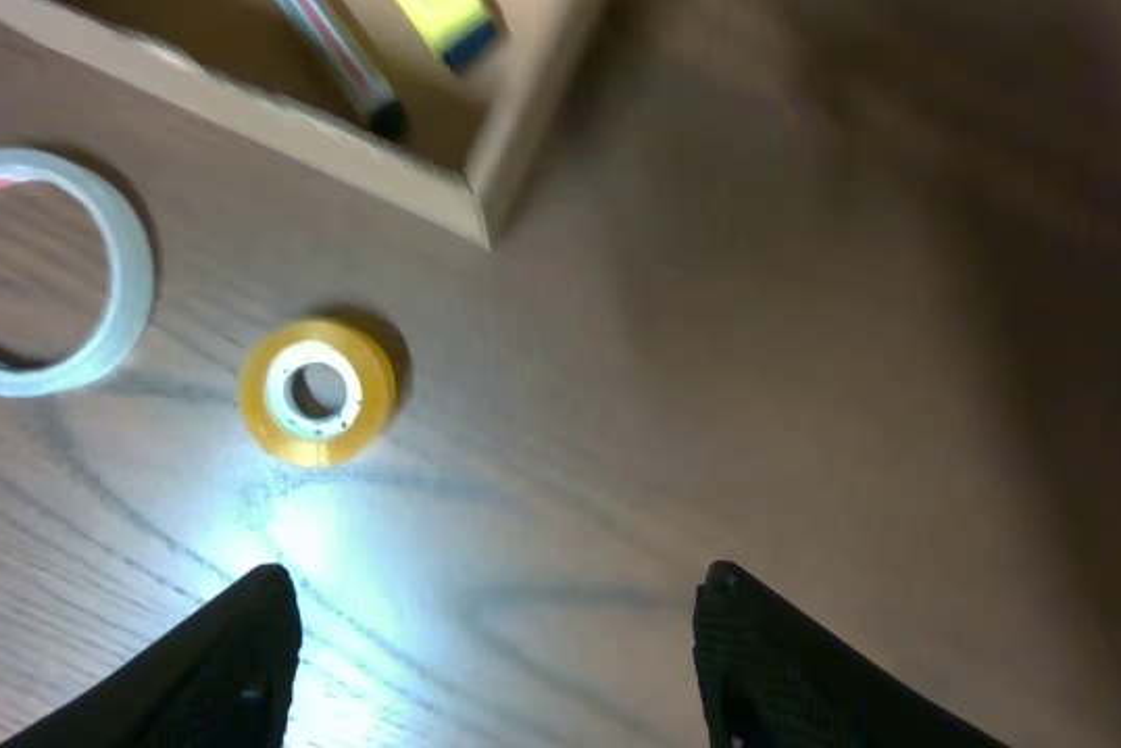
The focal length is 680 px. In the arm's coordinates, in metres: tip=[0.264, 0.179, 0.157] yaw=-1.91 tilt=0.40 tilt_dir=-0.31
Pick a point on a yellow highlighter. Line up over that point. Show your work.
Yellow highlighter: pixel (465, 32)
Spot straight below the gripper: (502, 448)
Gap right in the image: about -0.014 m
Gap up in the image: about 0.153 m
Image right, in the arm's axes = (cos(yaw), sin(yaw)) = (cos(-1.91), sin(-1.91)) = (-0.333, -0.943)
Image up, in the arm's axes = (-sin(yaw), cos(yaw)) = (0.943, -0.333)
Move = gap right * image right + gap up * image up = -0.014 * (-0.333, -0.943) + 0.153 * (0.943, -0.333) = (0.149, -0.038) m
Target = tip + move = (0.264, 0.179) + (0.149, -0.038) = (0.413, 0.141) m
Length of the move = sqrt(0.149^2 + (-0.038)^2) = 0.154 m
Lined up to begin with (within 0.02 m)? 0.154 >= 0.02, so no
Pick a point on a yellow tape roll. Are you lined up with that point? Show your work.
Yellow tape roll: pixel (313, 442)
Spot straight below the gripper: (502, 448)
Gap right in the image: about -0.070 m
Gap up in the image: about 0.004 m
Image right, in the arm's axes = (cos(yaw), sin(yaw)) = (cos(-1.91), sin(-1.91)) = (-0.333, -0.943)
Image up, in the arm's axes = (-sin(yaw), cos(yaw)) = (0.943, -0.333)
Move = gap right * image right + gap up * image up = -0.070 * (-0.333, -0.943) + 0.004 * (0.943, -0.333) = (0.027, 0.065) m
Target = tip + move = (0.264, 0.179) + (0.027, 0.065) = (0.291, 0.244) m
Length of the move = sqrt(0.027^2 + 0.065^2) = 0.070 m
Lined up (within 0.02 m)? 0.070 >= 0.02, so no
